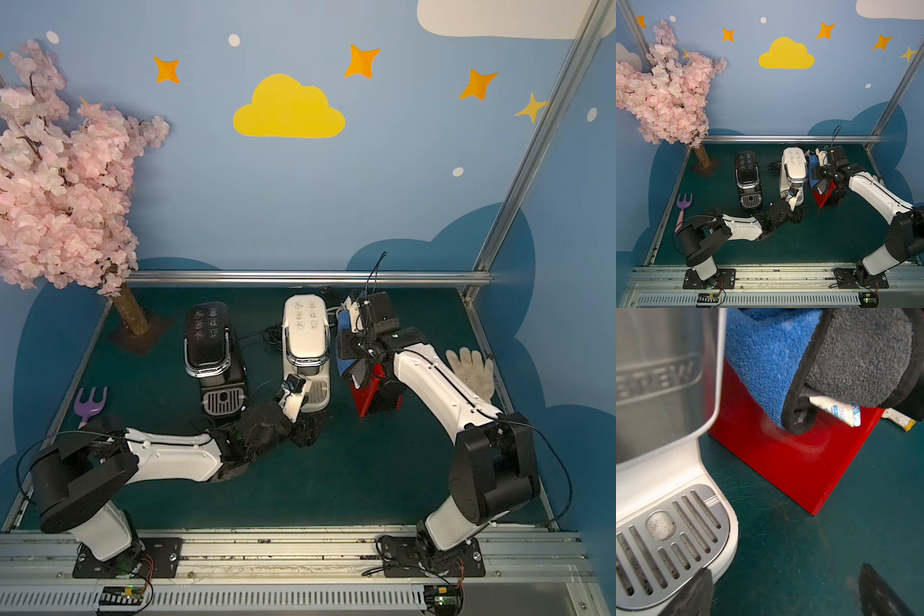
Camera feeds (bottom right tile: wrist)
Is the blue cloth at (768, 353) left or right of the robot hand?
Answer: left
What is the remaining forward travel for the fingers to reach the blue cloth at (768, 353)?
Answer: 0.068 metres
